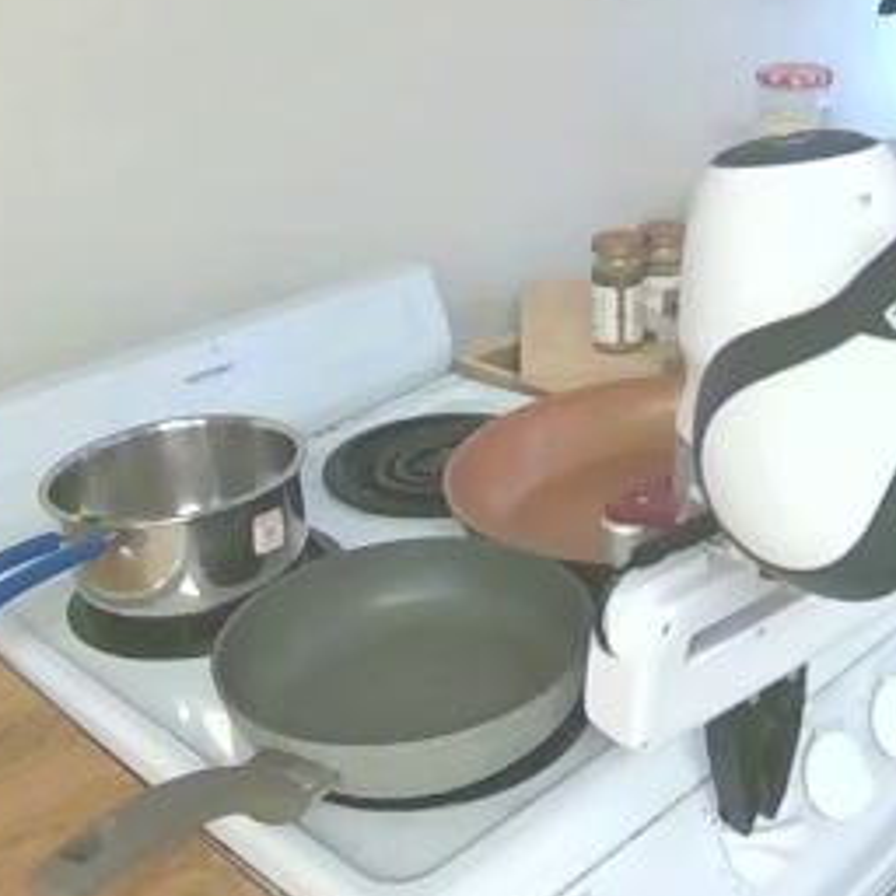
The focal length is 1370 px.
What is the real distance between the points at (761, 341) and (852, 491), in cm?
5.9
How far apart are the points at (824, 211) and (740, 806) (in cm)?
31.6
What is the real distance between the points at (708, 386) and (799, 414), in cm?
4.6
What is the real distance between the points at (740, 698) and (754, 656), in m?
0.028
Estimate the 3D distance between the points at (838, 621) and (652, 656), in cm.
13.0
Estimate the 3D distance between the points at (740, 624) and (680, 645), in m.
0.041
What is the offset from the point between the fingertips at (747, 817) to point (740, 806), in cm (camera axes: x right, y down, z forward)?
-0.7, -1.0, -1.6
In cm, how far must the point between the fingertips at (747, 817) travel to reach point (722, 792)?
2.2
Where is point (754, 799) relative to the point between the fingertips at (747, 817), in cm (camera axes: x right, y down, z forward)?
-0.1, -1.6, -2.3
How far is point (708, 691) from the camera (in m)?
0.609
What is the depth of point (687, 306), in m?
0.577
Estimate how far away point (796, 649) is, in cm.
64.3
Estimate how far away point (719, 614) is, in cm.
60.1
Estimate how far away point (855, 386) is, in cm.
42.8
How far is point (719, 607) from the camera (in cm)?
59.6
